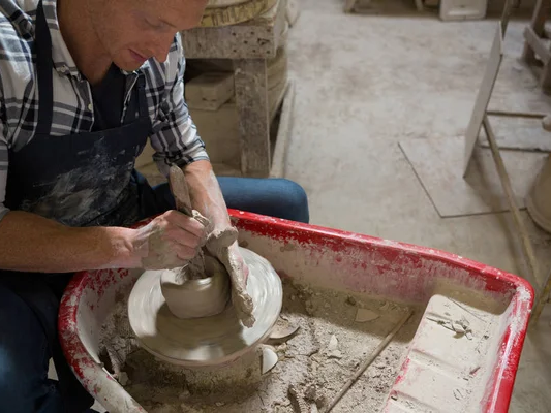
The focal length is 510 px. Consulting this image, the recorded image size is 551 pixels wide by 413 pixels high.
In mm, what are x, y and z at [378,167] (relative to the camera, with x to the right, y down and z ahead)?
(593, -222, 2910)

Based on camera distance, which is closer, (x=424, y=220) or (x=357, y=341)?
(x=357, y=341)

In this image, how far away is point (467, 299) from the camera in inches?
55.4

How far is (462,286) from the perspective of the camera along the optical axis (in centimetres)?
141

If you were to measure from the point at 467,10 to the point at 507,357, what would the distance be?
4.30 m

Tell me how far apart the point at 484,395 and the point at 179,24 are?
108cm

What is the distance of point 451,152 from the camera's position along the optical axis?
3.00 metres

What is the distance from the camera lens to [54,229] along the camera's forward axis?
1220 mm

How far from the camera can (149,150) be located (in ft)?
8.53

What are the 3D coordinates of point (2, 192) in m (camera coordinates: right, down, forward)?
(-0.61, -0.03, 1.16)

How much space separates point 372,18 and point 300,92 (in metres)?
1.66

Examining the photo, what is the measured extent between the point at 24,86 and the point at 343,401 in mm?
1096

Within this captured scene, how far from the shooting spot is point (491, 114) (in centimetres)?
299

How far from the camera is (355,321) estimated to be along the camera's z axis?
1.54 metres

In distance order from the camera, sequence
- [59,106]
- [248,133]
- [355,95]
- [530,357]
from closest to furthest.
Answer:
[59,106]
[530,357]
[248,133]
[355,95]

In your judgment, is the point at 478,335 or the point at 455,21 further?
the point at 455,21

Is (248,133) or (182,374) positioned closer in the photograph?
(182,374)

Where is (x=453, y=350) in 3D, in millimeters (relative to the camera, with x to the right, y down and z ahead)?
(459, 372, 1305)

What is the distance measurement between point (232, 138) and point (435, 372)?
5.51ft

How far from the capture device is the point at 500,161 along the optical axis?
259 cm

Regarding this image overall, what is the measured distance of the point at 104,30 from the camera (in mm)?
1159

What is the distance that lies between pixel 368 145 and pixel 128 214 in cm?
186

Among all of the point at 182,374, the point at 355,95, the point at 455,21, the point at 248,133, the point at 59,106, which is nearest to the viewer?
the point at 59,106
